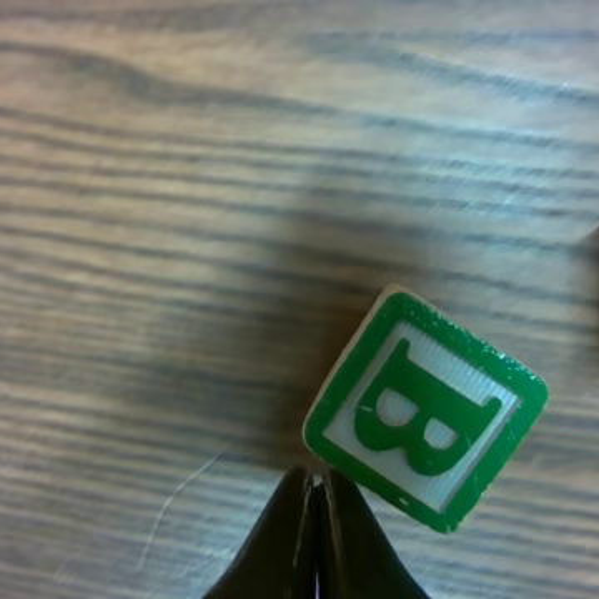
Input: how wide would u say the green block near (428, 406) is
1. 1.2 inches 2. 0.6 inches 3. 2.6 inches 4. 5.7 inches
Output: 1.
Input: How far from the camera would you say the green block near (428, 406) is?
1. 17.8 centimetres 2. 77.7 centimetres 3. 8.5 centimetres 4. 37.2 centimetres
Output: 3.
